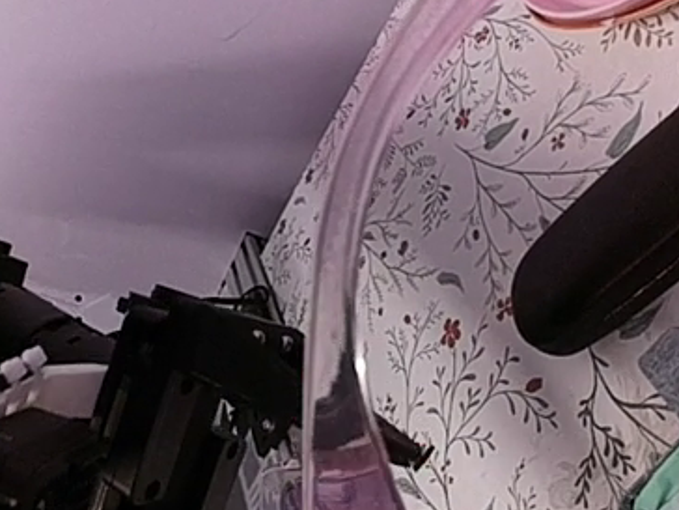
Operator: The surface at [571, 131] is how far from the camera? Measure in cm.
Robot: 35.1 cm.
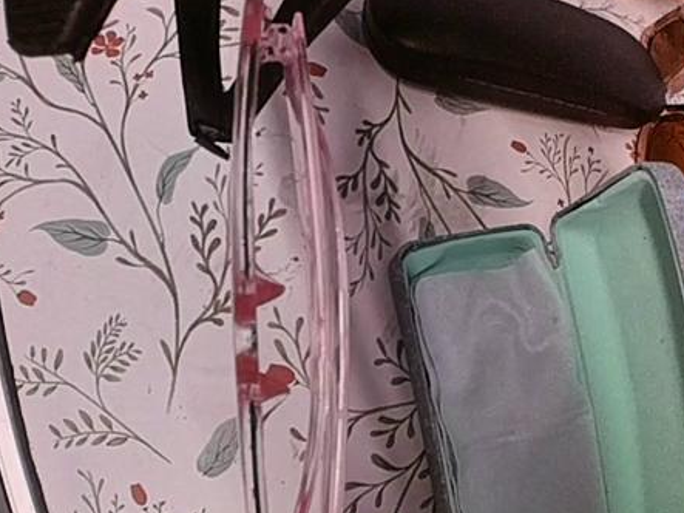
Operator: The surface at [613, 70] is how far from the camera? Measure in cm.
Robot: 22.0 cm.
